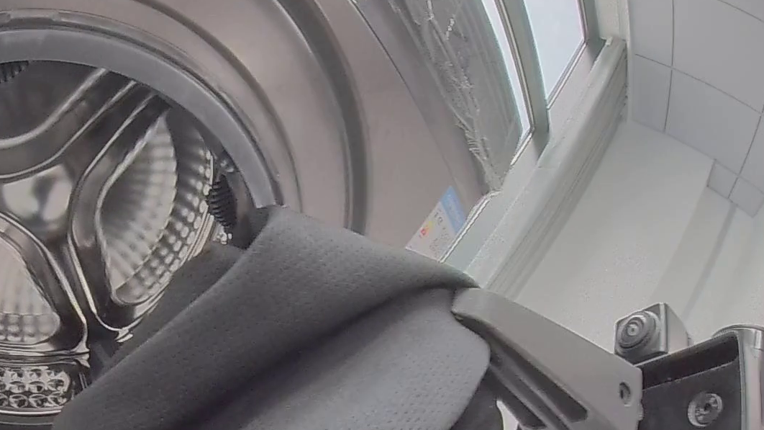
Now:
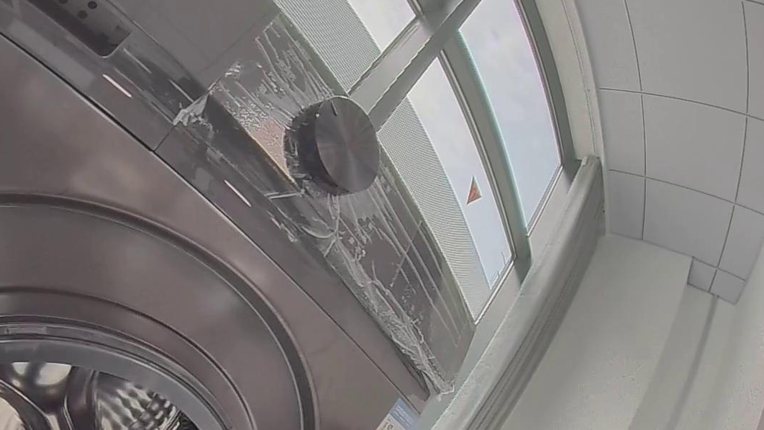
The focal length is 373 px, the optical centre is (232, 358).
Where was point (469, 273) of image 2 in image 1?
hidden
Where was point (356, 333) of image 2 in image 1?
[412, 82]
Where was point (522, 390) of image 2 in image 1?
[534, 267]
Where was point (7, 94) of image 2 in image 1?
out of view
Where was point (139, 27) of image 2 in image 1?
out of view
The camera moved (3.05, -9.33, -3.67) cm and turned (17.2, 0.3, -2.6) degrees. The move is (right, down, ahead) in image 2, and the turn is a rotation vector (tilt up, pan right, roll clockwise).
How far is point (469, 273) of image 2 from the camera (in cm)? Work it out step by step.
In image 1: hidden, so can't triangulate
Depth by eye ≈ 165.7 cm
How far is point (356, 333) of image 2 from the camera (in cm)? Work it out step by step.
In image 1: (412, 82)
Lens distortion: too large to triangulate
Depth by eye ≈ 28.3 cm
